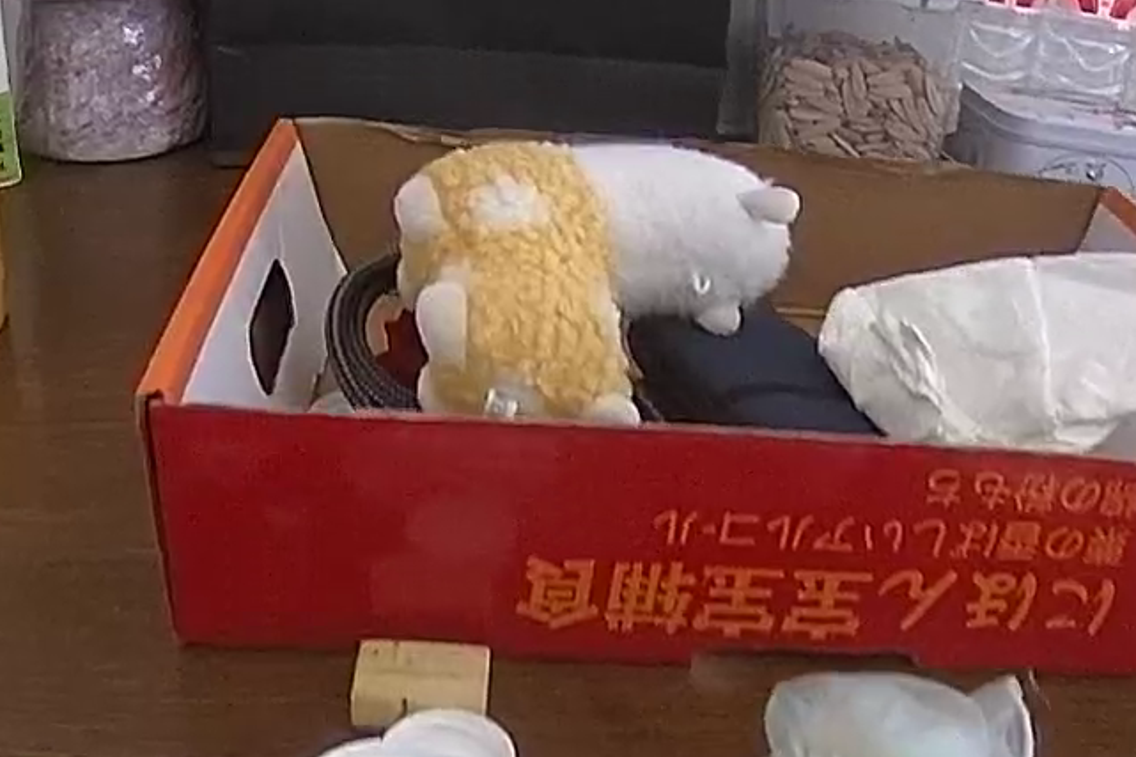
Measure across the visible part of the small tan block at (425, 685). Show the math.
Actual size ≈ 3.1 cm
Edges: (351, 685), (488, 685)
Apparent size = 488 − 351 = 137 px
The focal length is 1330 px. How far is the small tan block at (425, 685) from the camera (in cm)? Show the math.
Distance from the camera = focal length × actual size ÷ apparent size = 1330 × 3.1 ÷ 137 = 30.1 cm
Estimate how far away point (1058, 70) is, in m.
0.657
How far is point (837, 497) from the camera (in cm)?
29.6
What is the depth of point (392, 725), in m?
0.305
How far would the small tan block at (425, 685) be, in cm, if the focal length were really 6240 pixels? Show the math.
Distance from the camera = focal length × actual size ÷ apparent size = 6240 × 3.1 ÷ 137 = 141.2 cm
